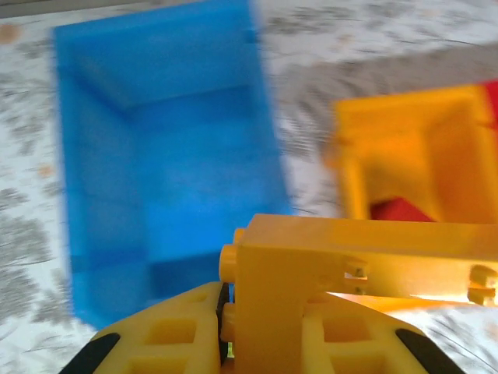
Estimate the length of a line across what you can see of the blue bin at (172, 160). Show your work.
Actual size ~ 14.5 cm
Edge pixels: (65, 179), (276, 142)
Apparent size = sqrt((276 - 65)**2 + (179 - 142)**2) = 214 px
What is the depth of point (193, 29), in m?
0.234
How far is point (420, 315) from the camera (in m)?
0.287
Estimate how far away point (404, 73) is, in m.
0.327
